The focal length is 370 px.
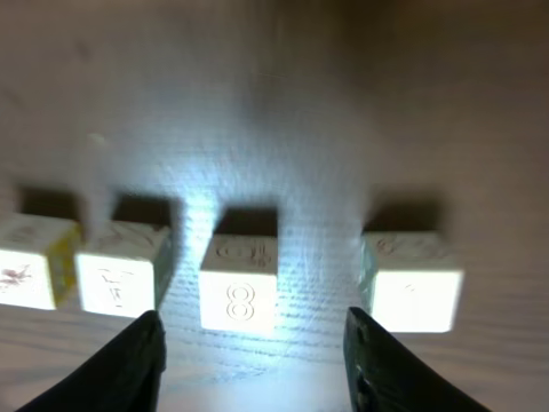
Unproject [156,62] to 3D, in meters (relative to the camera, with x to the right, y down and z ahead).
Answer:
(-0.047, -0.057, 0.142)

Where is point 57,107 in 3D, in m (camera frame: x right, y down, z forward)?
(-0.092, -0.042, 0.150)

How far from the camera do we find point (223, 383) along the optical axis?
0.690ft

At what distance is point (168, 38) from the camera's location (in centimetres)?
13.9

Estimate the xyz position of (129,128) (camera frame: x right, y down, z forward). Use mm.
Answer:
(-61, -33, 153)

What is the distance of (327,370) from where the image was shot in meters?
0.204

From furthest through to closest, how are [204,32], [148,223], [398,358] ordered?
[148,223]
[204,32]
[398,358]

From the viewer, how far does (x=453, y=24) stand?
0.137 m

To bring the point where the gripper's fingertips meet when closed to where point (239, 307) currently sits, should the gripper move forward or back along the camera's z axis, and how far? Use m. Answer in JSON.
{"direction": "forward", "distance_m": 0.056}

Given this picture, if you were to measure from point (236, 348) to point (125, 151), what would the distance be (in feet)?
0.387

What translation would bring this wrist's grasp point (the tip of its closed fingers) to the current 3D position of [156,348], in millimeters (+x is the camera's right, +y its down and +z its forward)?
(-22, 1, -5)

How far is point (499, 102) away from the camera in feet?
0.484

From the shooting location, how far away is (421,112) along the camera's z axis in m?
0.149

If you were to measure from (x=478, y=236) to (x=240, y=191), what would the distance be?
10.7 cm

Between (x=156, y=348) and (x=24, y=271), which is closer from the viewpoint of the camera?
(x=156, y=348)

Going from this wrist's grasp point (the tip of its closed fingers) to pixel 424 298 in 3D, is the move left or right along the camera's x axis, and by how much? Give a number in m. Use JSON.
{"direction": "right", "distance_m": 0.065}

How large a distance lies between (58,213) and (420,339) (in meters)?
0.190

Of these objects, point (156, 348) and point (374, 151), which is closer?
point (156, 348)

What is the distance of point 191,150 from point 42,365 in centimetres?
16.5

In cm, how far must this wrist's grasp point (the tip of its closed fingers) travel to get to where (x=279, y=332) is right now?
10.5

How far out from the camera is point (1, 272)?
0.148 meters

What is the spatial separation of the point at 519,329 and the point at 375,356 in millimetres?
159

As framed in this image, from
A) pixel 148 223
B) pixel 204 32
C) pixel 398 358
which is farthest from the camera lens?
pixel 148 223

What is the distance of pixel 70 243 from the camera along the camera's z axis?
0.165m

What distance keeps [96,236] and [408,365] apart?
0.455 feet

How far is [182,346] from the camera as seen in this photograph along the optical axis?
20.0 cm
